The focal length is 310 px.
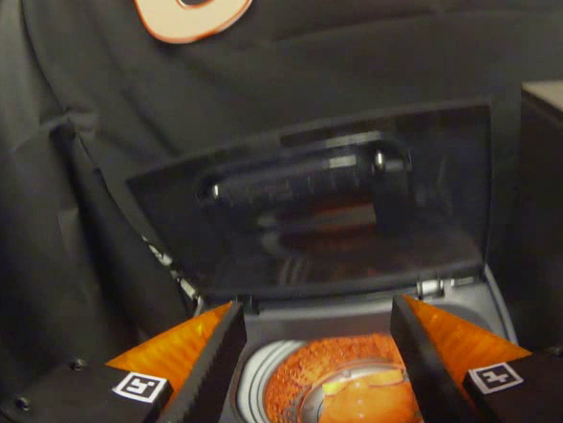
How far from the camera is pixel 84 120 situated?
65.6cm

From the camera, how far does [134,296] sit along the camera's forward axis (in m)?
0.812

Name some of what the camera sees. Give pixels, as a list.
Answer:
- orange garment (364, 408)
- top-loading washing machine (471, 302)

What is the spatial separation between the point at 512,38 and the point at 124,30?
0.849 m

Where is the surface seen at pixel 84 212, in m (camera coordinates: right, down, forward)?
(-0.511, 0.018, 0.698)

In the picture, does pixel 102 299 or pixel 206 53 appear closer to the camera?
pixel 206 53

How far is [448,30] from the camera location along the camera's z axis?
422mm

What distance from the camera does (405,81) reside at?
50.9 centimetres

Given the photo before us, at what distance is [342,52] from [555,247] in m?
0.504

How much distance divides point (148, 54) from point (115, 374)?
728mm

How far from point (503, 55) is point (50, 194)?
1054 mm

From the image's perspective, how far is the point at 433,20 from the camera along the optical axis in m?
0.418

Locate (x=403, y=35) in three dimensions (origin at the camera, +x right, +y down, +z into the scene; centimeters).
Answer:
(21.7, -36.5, 45.4)

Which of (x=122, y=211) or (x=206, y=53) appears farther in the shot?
(x=122, y=211)

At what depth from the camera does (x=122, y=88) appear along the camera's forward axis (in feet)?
2.118

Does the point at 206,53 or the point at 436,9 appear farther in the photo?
the point at 206,53

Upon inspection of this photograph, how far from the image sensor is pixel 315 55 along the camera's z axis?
20.35 inches

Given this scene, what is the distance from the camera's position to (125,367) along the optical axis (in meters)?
0.087
